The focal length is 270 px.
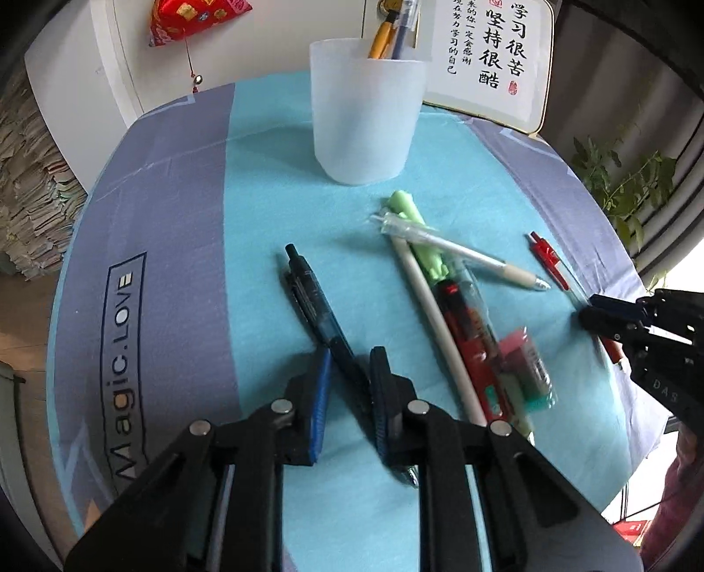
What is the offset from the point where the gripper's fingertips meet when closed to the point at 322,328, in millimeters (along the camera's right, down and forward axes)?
(-15, -14, 1)

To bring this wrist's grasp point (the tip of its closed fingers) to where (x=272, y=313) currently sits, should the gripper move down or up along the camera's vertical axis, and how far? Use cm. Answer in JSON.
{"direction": "up", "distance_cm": 2.1}

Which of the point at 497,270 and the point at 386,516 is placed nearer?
the point at 386,516

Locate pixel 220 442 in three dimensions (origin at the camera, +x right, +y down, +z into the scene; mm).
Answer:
(-38, 44, 61)

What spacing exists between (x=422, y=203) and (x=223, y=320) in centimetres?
15.0

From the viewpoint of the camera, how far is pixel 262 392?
11.8 centimetres

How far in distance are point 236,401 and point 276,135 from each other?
0.215 meters

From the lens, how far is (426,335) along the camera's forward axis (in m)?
0.137

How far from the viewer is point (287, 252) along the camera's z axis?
15.0cm

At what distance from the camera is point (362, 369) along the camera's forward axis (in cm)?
12.6

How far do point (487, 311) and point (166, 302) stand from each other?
0.188 metres

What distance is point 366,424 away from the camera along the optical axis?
11.5 cm

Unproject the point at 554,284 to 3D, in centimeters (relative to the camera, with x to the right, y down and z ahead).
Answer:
(14.9, -0.3, 15.9)

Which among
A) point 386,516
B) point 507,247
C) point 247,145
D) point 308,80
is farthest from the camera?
point 308,80

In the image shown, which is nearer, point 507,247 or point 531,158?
point 507,247

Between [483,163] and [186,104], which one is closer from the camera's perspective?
[483,163]

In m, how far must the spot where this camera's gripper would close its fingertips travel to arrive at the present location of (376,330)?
0.019

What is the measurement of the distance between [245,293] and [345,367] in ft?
0.222

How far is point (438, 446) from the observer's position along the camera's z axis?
5.9 cm

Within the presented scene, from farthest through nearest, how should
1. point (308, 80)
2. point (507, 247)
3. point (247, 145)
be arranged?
point (308, 80), point (247, 145), point (507, 247)

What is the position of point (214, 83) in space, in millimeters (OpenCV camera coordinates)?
(-303, -444, 402)

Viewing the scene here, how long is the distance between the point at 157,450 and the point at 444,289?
0.592ft

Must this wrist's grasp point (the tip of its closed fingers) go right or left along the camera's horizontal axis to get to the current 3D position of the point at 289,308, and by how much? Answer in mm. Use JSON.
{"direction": "left", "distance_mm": 34}

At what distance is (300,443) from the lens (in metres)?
0.064

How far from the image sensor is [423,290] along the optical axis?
0.144 meters

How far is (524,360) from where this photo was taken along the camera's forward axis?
116 mm

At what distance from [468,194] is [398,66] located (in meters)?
0.117
